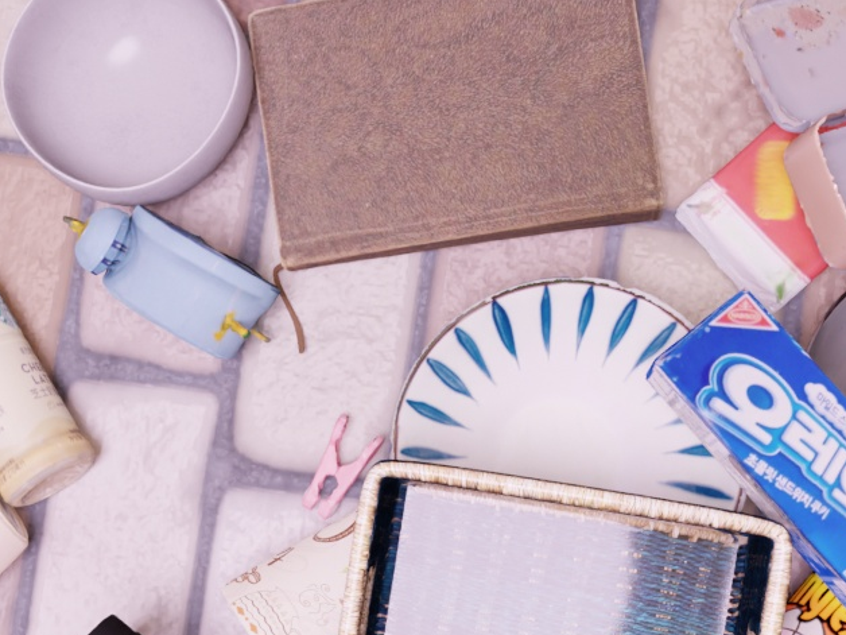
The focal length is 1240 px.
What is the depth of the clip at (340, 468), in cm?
68.3
